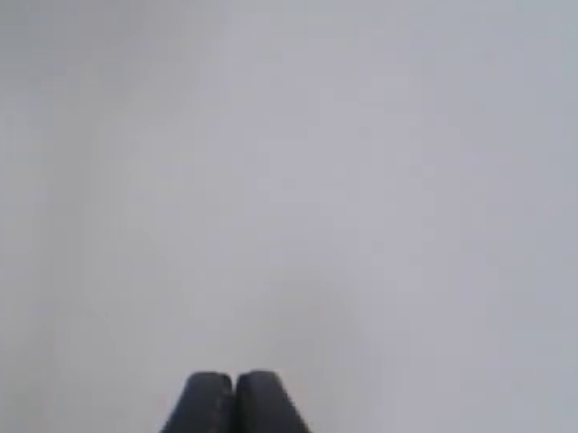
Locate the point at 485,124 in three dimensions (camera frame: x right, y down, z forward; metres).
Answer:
(0.155, -0.073, 0.637)

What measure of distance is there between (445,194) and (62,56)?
0.383 meters

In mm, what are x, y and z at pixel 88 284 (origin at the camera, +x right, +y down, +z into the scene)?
(-203, 69, 781)

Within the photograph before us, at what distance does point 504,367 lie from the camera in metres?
0.669

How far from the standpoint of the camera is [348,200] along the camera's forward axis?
2.240ft

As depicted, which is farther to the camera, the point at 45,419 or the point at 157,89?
the point at 45,419

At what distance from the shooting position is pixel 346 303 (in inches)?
27.56

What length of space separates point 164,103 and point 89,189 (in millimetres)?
120

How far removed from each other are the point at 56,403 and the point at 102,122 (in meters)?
0.303

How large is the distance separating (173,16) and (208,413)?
64.2 centimetres

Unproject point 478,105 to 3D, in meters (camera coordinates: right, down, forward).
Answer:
(0.150, -0.088, 0.636)

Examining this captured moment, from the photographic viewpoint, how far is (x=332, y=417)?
72.1 cm

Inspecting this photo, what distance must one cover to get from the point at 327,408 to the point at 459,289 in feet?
0.542

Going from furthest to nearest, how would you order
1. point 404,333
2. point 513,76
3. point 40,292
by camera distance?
point 40,292, point 404,333, point 513,76

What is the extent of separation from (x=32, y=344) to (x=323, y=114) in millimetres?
398

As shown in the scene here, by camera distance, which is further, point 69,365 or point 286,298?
point 69,365

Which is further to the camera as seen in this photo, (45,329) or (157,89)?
(45,329)

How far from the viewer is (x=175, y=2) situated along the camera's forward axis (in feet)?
2.291

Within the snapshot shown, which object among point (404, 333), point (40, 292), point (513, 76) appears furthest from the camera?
point (40, 292)

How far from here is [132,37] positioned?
717mm

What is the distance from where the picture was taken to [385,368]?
69.9cm

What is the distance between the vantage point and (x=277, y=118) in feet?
2.259

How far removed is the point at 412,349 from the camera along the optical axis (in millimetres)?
689
